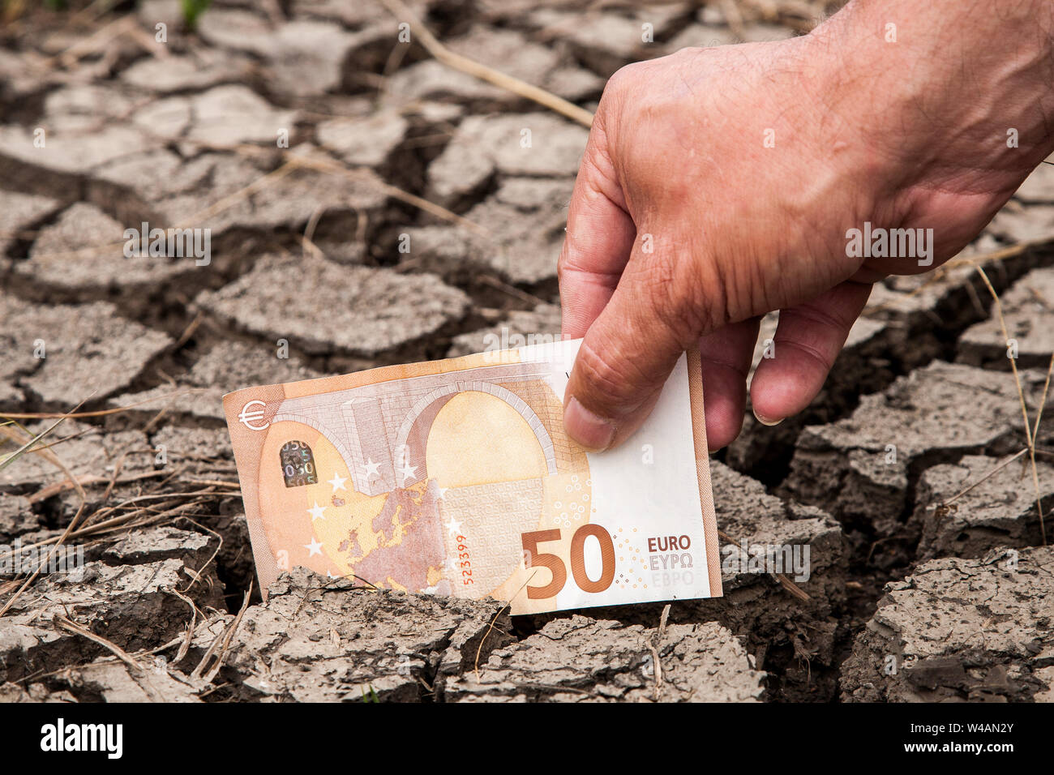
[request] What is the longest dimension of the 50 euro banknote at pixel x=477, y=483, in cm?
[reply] 14.1 cm or so.
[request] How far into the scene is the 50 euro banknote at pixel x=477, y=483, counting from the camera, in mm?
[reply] That's 384 mm.
